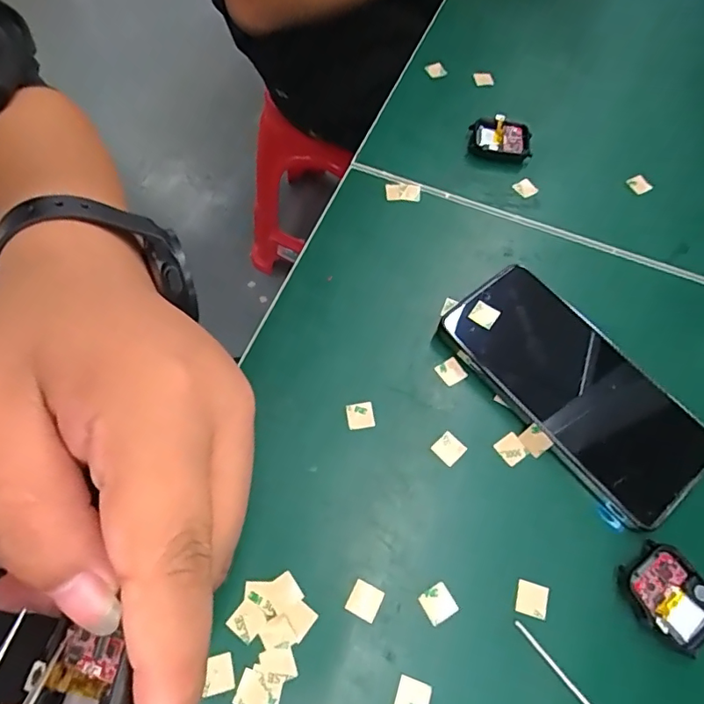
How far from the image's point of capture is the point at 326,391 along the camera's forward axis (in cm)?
30.8

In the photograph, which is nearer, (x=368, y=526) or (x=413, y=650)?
(x=413, y=650)

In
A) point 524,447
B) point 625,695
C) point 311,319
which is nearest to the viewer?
point 625,695

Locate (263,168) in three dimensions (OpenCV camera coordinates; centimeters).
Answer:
(-16.8, -34.8, 97.6)

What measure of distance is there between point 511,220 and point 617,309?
0.328 feet

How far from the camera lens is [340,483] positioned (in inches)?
11.22

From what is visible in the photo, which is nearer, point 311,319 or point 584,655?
point 584,655

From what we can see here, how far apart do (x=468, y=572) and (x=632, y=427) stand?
0.451 feet

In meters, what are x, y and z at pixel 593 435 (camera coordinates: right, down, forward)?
(0.149, 0.052, 0.317)

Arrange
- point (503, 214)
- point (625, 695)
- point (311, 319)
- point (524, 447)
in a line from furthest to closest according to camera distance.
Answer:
1. point (503, 214)
2. point (311, 319)
3. point (524, 447)
4. point (625, 695)

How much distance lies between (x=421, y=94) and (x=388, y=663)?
42.8cm

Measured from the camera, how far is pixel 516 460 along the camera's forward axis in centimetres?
29.5

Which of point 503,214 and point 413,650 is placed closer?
point 413,650

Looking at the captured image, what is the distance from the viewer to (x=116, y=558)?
0.117 metres

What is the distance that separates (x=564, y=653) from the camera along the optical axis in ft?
0.820

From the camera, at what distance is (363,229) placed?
0.365 m

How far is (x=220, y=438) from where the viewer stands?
13.8cm

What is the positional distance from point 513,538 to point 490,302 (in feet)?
0.463

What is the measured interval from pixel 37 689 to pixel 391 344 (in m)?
0.240

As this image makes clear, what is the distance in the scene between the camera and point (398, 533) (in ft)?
0.900

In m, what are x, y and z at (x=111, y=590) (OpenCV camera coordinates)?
(-0.061, 0.060, 0.130)

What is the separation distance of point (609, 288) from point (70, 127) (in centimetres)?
36.3

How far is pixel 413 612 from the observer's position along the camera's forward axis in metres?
0.258
